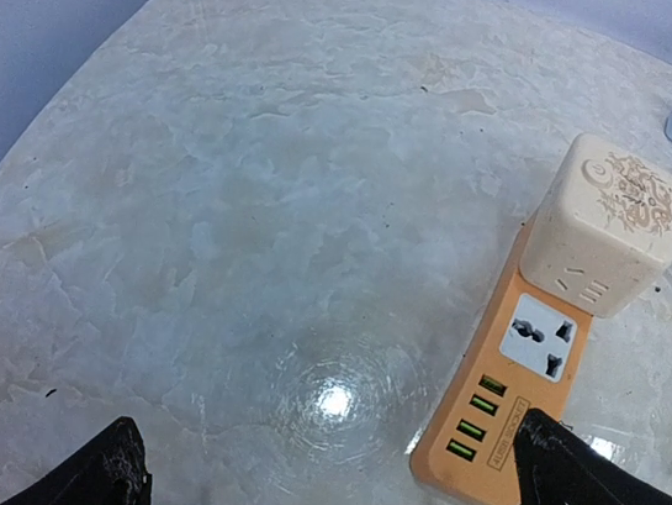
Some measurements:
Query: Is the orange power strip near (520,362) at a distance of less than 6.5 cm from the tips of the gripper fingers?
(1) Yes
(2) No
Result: 2
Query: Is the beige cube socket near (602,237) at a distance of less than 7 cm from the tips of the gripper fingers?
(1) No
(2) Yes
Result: 1
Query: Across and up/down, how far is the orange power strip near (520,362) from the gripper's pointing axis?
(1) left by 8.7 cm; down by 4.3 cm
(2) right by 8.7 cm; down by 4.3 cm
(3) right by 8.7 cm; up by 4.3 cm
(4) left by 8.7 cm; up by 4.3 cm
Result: 2
